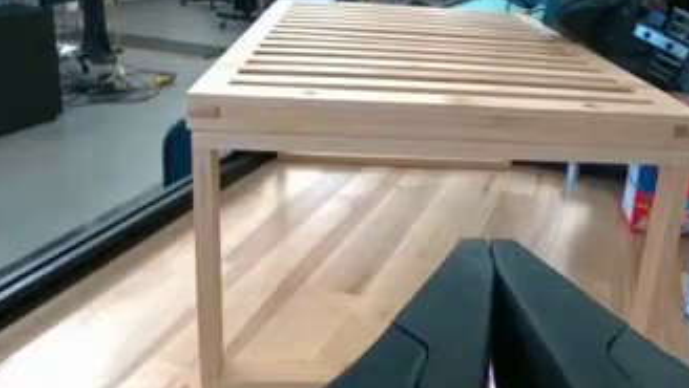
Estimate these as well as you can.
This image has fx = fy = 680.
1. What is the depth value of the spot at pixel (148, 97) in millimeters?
4181 mm.
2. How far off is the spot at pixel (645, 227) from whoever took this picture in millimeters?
577 mm.
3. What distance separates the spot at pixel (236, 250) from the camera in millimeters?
536 mm.
